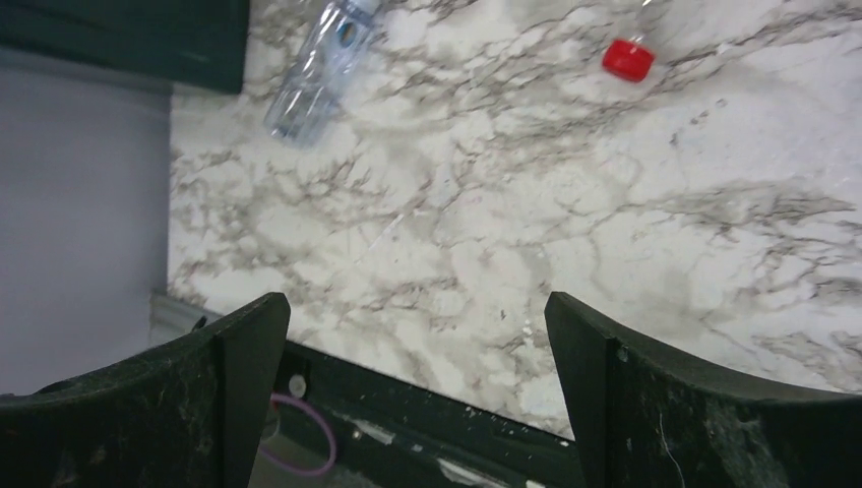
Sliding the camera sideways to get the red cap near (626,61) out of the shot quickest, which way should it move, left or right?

left

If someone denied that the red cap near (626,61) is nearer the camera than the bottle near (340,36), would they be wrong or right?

wrong

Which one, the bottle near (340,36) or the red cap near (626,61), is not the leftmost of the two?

the red cap

